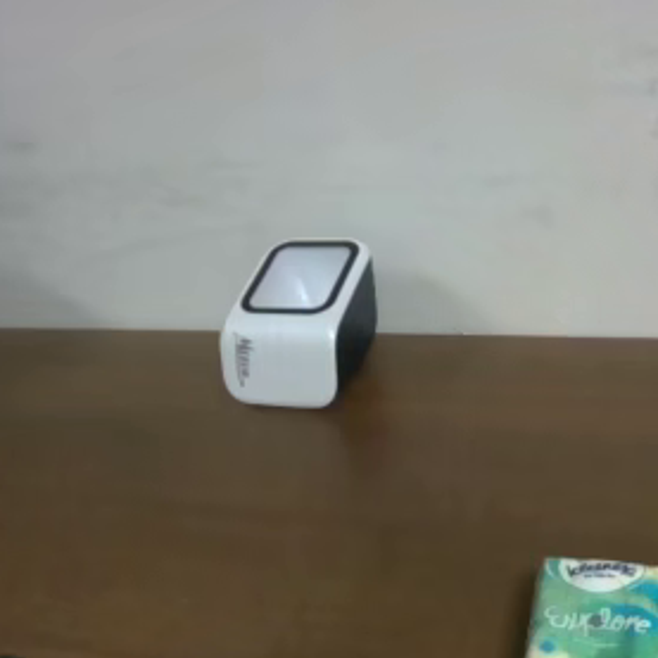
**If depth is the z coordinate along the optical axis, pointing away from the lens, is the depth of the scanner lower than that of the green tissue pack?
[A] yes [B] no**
B

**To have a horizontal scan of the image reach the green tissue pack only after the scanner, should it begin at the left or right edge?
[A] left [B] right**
A

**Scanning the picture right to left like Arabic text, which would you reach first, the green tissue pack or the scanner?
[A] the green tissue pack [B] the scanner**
A

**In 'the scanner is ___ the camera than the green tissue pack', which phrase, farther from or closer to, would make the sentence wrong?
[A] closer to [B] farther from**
A

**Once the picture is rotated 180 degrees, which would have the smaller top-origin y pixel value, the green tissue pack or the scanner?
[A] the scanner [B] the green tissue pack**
B

